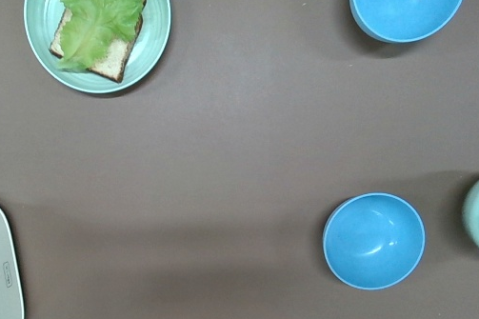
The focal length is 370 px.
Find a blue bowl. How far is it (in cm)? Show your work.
Location: (374, 232)
Endpoints: (374, 193), (374, 289)
Apparent size = 289 - 193 = 96 px
Real size ≈ 13.4 cm
Depth = focal length * real size / apparent size = 370 * 13.4 / 96 = 51.6 cm
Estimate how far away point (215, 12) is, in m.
0.50
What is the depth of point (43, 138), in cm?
54.3
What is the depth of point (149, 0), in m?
0.50
